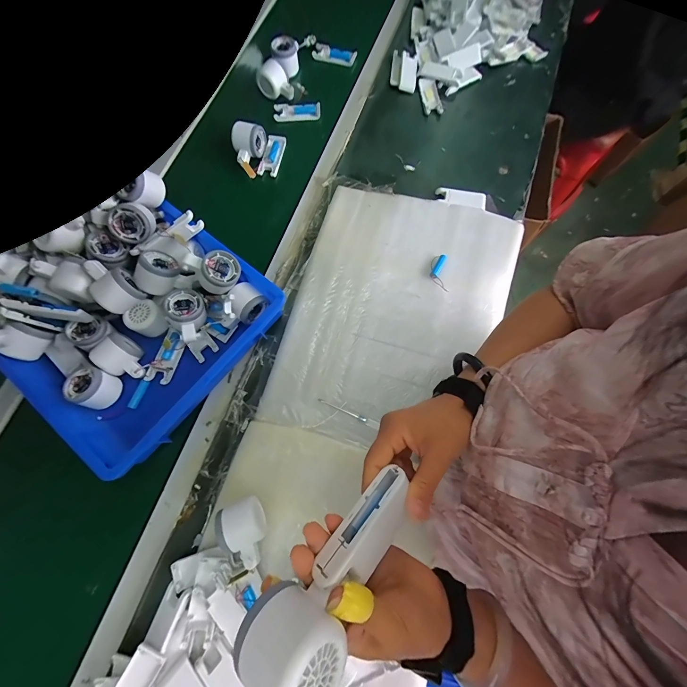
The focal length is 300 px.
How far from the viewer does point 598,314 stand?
27.3 cm

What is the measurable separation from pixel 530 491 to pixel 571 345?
4.55 inches

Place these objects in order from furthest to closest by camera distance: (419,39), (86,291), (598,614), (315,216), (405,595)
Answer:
(419,39)
(315,216)
(86,291)
(405,595)
(598,614)

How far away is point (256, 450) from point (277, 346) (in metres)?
0.18

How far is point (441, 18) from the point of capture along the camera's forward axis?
28.13 inches

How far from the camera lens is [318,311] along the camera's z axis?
0.56 meters

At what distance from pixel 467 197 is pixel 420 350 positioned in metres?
0.33

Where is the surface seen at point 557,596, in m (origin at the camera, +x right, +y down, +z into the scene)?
(0.141, 0.166, 0.198)

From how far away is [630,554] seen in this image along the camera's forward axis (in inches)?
6.62

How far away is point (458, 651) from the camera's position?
234mm

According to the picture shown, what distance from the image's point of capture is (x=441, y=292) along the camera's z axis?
0.55m

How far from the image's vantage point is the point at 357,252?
57.5cm

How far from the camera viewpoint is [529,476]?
23.5cm

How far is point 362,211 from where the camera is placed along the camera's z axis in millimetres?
604

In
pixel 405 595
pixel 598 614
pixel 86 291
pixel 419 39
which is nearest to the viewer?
pixel 598 614

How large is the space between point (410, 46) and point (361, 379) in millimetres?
822

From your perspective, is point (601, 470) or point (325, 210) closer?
point (601, 470)

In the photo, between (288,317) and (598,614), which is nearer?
(598,614)

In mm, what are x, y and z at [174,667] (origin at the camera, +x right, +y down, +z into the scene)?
(-222, 425, 395)

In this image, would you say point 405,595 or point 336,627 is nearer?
point 336,627

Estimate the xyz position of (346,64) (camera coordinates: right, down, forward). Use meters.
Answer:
(0.007, -0.654, 0.707)

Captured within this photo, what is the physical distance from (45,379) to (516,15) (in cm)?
123.2

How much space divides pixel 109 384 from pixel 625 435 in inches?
25.16
